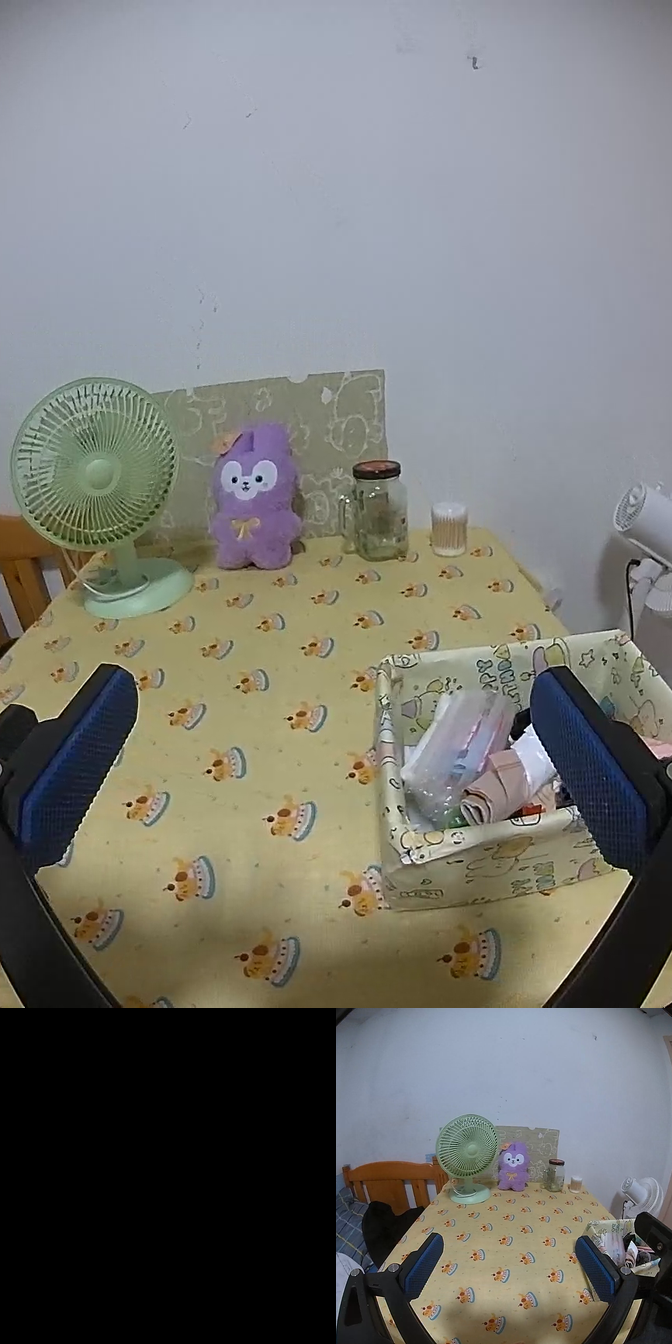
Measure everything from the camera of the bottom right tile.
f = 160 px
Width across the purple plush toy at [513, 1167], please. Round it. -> approximately 13 centimetres
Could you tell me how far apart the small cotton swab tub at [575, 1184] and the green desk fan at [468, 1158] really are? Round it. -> approximately 50 centimetres
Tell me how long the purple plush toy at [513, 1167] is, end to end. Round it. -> approximately 23 centimetres
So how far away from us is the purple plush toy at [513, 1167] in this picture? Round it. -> approximately 69 centimetres
